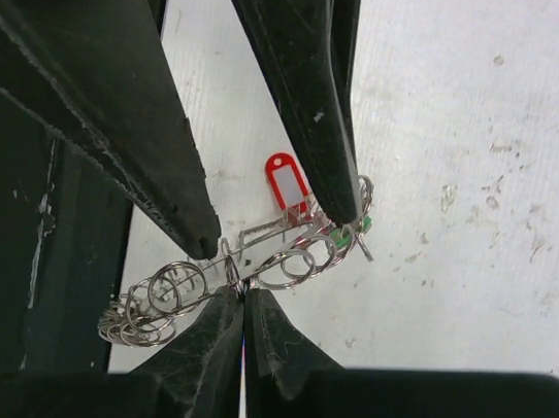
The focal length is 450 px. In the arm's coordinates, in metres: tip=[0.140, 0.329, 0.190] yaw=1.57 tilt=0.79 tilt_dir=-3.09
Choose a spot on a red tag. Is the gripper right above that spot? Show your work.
Red tag: pixel (283, 173)
Going straight down, the gripper lands at: (258, 243)
Gap right in the picture ≈ 0.017 m
Gap up in the picture ≈ 0.050 m
Picture right, in the arm's axes = (cos(yaw), sin(yaw)) = (cos(1.57), sin(1.57)) = (0.001, 1.000)
Picture up, in the arm's axes = (-sin(yaw), cos(yaw)) = (-1.000, 0.001)
Move = gap right × picture right + gap up × picture up = 0.017 × (0.001, 1.000) + 0.050 × (-1.000, 0.001) = (-0.050, 0.017) m
Goal = tip + move = (0.140, 0.329) + (-0.050, 0.017) = (0.090, 0.346) m
Distance to move = √((-0.050)² + 0.017²) = 0.053 m
Lined up (within 0.02 m)? 0.053 ≥ 0.02, so no
